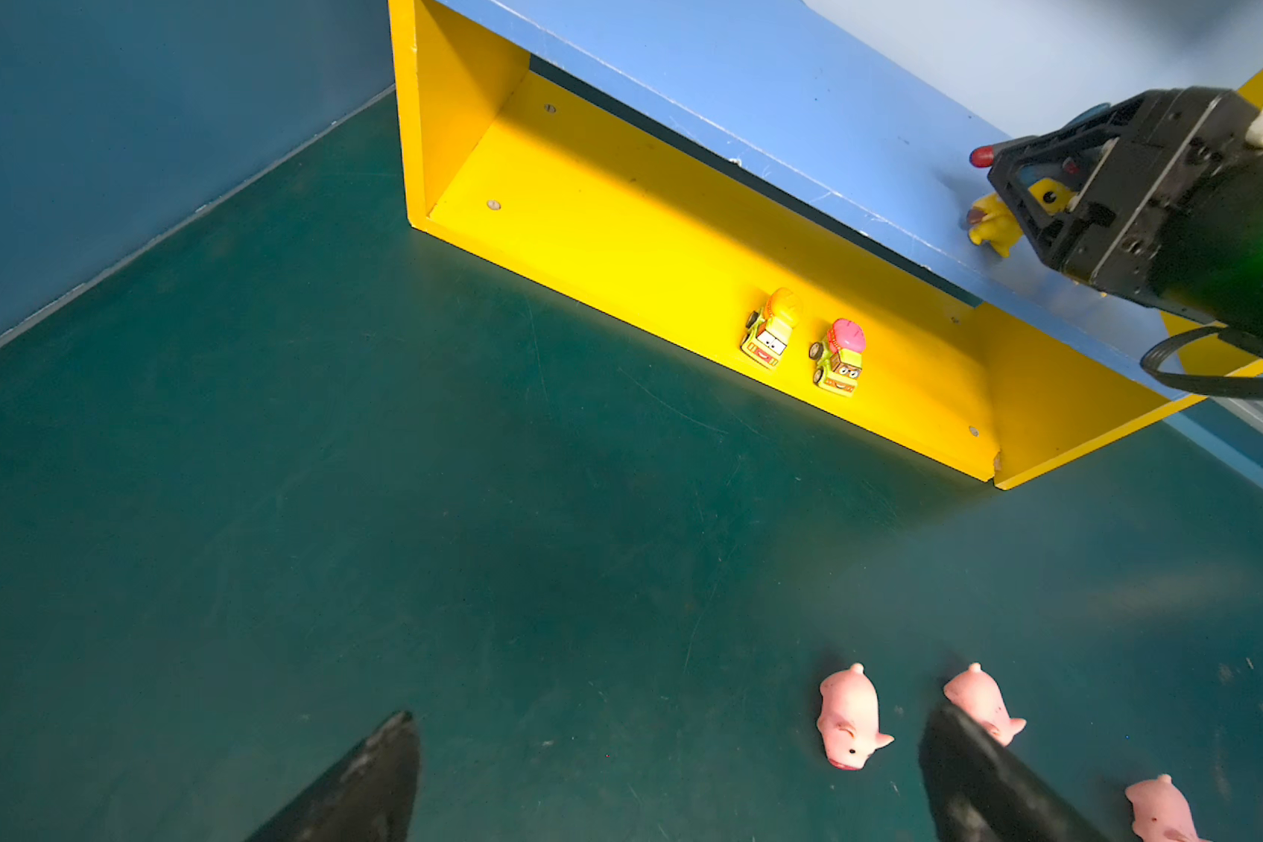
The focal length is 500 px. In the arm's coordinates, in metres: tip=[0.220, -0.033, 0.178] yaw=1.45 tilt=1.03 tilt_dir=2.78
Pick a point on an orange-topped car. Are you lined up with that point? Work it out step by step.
Orange-topped car: at (771, 329)
Spot straight below the gripper: (537, 729)
Offset right in the image ≈ 0.126 m
Offset up in the image ≈ 0.226 m
Image right, in the arm's axes = (cos(yaw), sin(yaw)) = (cos(1.45), sin(1.45)) = (0.121, 0.993)
Image up, in the arm's axes = (-sin(yaw), cos(yaw)) = (-0.993, 0.121)
Move = offset right × image right + offset up × image up = 0.126 × (0.121, 0.993) + 0.226 × (-0.993, 0.121) = (-0.209, 0.152) m
Goal = tip + move = (0.220, -0.033) + (-0.209, 0.152) = (0.011, 0.119) m
Length of the move = √((-0.209)² + 0.152²) = 0.258 m
Lined up (within 0.02 m)? 0.258 ≥ 0.02, so no
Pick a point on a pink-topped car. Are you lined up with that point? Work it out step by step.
Pink-topped car: at (840, 358)
Spot straight below the gripper: (537, 729)
Offset right in the image ≈ 0.181 m
Offset up in the image ≈ 0.217 m
Image right, in the arm's axes = (cos(yaw), sin(yaw)) = (cos(1.45), sin(1.45)) = (0.121, 0.993)
Image up, in the arm's axes = (-sin(yaw), cos(yaw)) = (-0.993, 0.121)
Move = offset right × image right + offset up × image up = 0.181 × (0.121, 0.993) + 0.217 × (-0.993, 0.121) = (-0.194, 0.206) m
Goal = tip + move = (0.220, -0.033) + (-0.194, 0.206) = (0.026, 0.173) m
Length of the move = √((-0.194)² + 0.206²) = 0.283 m
Lined up (within 0.02 m)? 0.283 ≥ 0.02, so no
